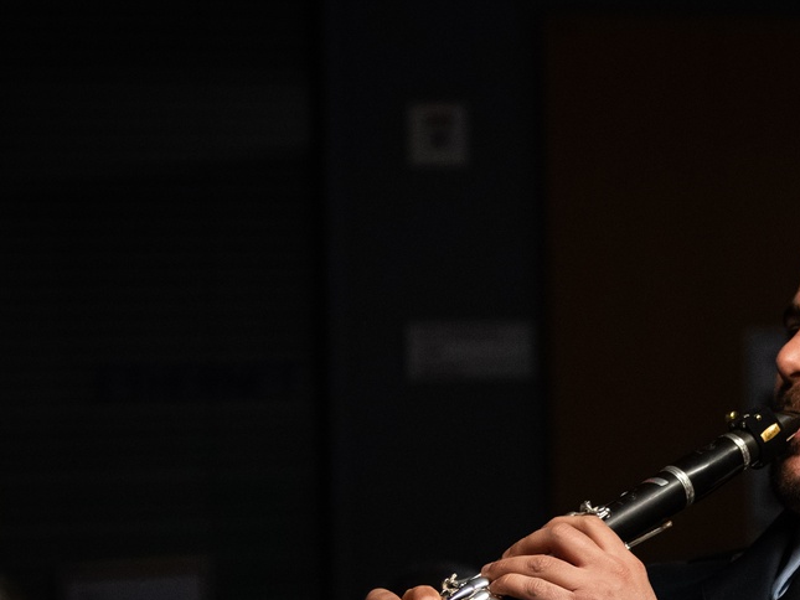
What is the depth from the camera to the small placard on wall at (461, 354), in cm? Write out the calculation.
Opposite edges: (405, 351), (534, 350)
Physical size across the view ≈ 30.0 cm
Size in pixels = sqrt((534 - 405)^2 + (351 - 350)^2) = 129 px
Focal length ≈ 4110 px
Distance from the camera = focal length * physical size / size in pixels = 4110 * 30.0 / 129 = 955.8 cm
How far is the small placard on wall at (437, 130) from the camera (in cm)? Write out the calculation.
Opposite edges: (437, 101), (437, 168)
Physical size across the view ≈ 15.4 cm
Size in pixels = 168 - 101 = 67 px
Distance from the camera = focal length * physical size / size in pixels = 4110 * 15.4 / 67 = 944.7 cm
